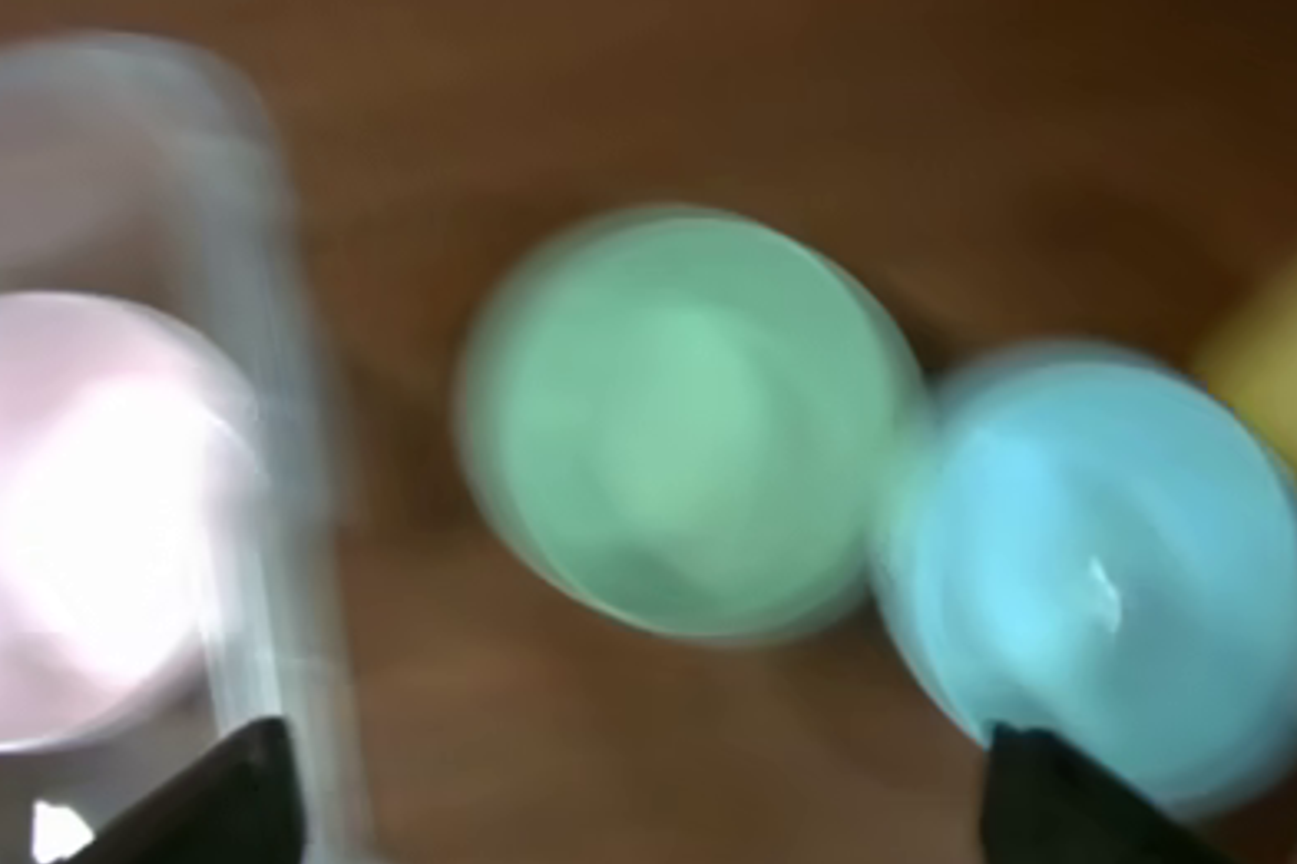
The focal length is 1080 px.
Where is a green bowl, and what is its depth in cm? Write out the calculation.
Position in the image: (689, 382)
Endpoints: (467, 353), (884, 484)
Apparent span = sqrt((884 - 467)^2 + (484 - 353)^2) = 437 px
Physical span: about 14.0 cm
Depth = focal length * physical span / apparent span = 1080 * 14.0 / 437 = 34.6 cm
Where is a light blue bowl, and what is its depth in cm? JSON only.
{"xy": [1100, 547], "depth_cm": 34.0}
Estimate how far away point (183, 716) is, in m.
0.32
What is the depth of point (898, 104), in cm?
38.4
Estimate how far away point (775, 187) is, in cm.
37.2
